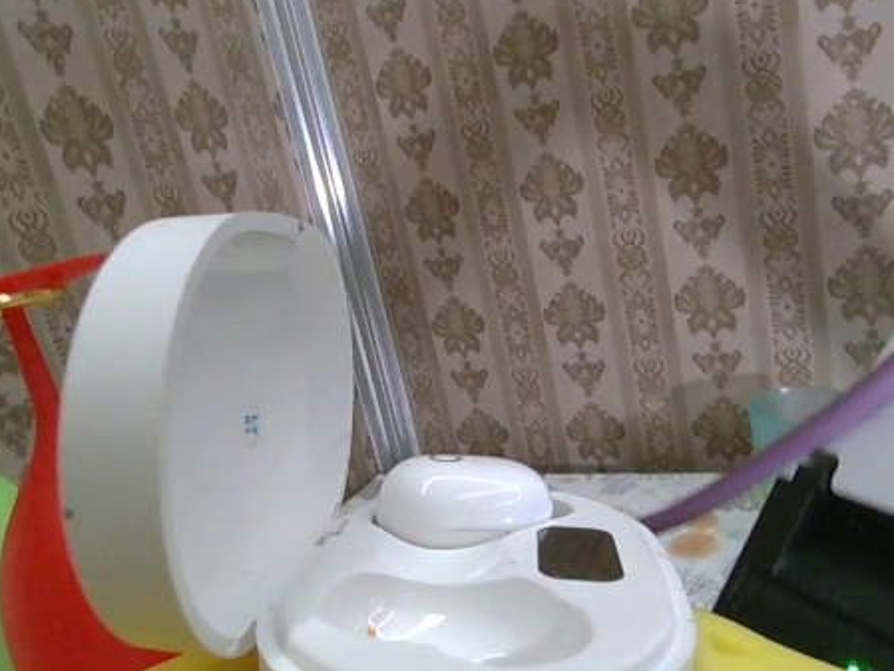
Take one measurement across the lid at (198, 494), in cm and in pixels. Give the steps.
Actual size ≈ 3.5 cm
Endpoints: (184, 650), (224, 216)
Size in pixels = sqrt((224 - 184)^2 + (650 - 216)^2) = 436 px
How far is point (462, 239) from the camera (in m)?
0.852
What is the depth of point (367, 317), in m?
0.919
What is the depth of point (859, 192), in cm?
67.0
